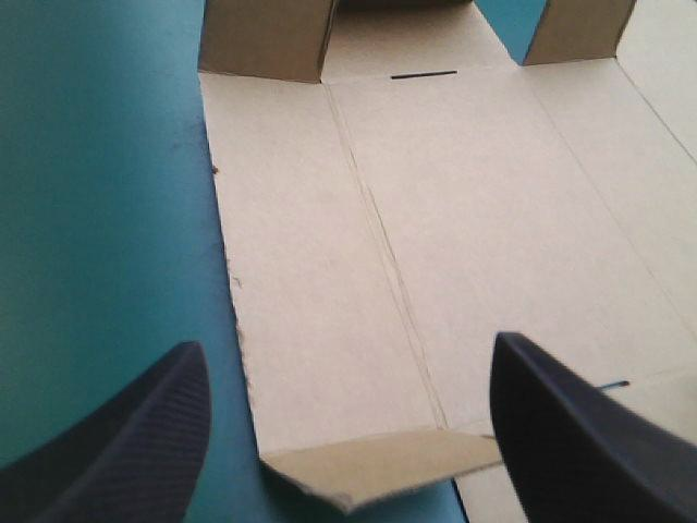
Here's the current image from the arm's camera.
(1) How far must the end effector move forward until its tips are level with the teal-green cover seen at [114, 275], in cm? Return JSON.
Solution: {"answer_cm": 19.2}
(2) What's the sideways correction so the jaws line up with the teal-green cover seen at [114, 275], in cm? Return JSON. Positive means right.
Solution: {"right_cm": -13.6}
